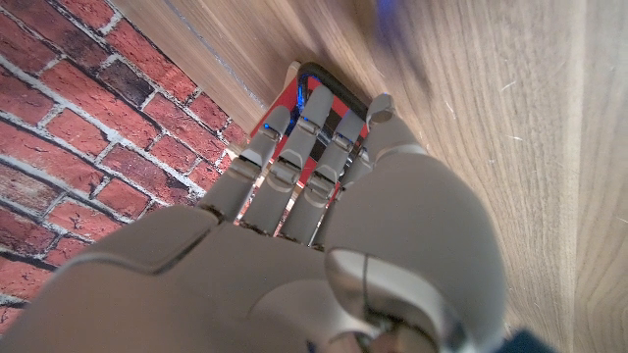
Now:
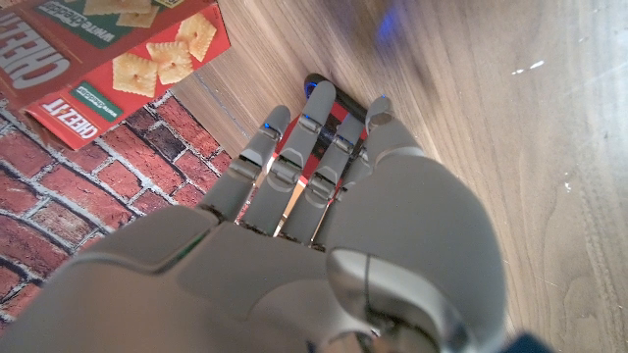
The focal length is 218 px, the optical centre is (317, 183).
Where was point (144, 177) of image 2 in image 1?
[109, 130]
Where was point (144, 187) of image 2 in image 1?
[112, 142]
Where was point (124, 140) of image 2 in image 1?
[70, 82]
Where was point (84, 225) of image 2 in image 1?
[48, 189]
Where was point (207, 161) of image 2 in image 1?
[184, 106]
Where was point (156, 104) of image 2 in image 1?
[104, 30]
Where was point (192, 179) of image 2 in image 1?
[170, 130]
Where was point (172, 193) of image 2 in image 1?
[147, 148]
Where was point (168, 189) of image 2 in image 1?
[142, 143]
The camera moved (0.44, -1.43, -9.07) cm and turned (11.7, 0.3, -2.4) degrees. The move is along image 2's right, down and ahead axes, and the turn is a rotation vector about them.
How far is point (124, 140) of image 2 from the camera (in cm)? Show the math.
In image 1: (70, 82)
Lens distortion: small, but non-square pixels can throw off triangulation
Depth by eye ≈ 54.9 cm
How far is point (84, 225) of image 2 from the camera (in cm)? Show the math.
In image 1: (48, 189)
Lens distortion: small
Without the rotation = (48, 189) rotated by (-11.7, -0.3, 2.4) degrees = (38, 223)
Shift in x = 38 − 84 = -46 px
Pixels from centre = 38 − 317 = -279 px
Depth = (focal length × move right − pixels from centre × move ahead) ÷ shift = (218 × 0.44 − (-279) × (-9.07)) ÷ (-46) = (95.92 − 2530.53) ÷ (-46) = -2434.61 ÷ (-46) = 52.9 cm
